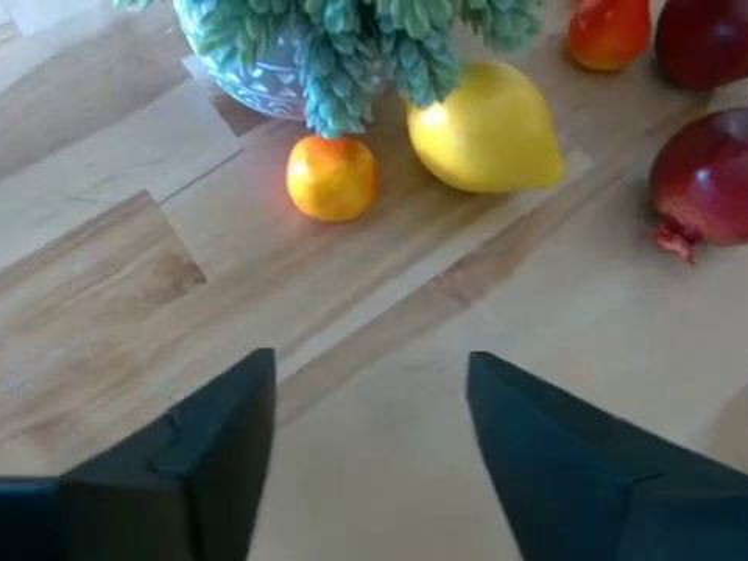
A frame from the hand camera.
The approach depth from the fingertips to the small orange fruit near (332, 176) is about eight centimetres.
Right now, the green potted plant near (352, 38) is nine centimetres from the gripper tips.
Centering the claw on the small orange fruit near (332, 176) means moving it one centimetre to the left and three centimetres up.
